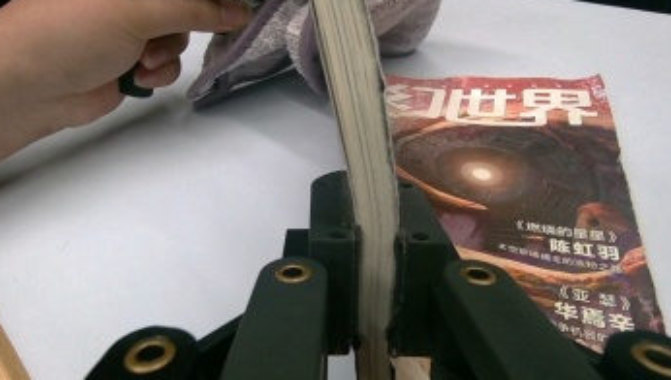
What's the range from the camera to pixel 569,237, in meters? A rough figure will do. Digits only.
0.19
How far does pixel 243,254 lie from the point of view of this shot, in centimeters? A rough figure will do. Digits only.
20
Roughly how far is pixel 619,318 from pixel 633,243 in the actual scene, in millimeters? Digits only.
40
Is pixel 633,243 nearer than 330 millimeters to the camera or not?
Yes
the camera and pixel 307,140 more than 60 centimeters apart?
No
